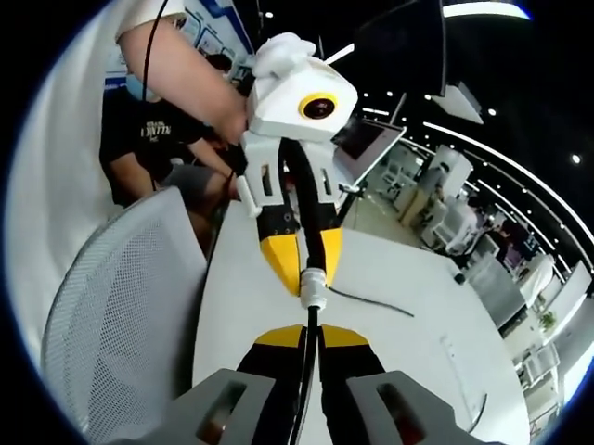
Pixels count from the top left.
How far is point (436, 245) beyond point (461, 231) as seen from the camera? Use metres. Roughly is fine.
0.4
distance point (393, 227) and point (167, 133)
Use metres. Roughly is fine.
3.2
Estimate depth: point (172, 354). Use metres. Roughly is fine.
0.2
